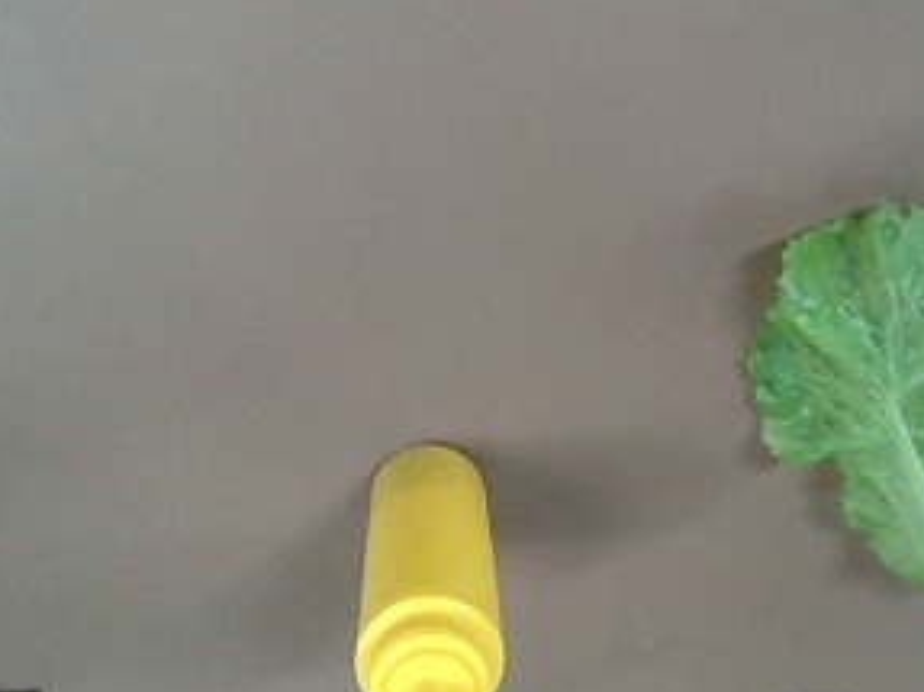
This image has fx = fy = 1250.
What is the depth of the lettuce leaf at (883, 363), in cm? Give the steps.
True size: about 13.9 cm
Edge pixels: (862, 536), (903, 207)
Apparent size = sqrt((903 - 862)^2 + (536 - 207)^2) = 332 px
Depth = focal length * true size / apparent size = 1250 * 13.9 / 332 = 52.3 cm
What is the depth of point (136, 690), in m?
0.547
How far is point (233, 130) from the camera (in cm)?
48.6
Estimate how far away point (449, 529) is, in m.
0.452
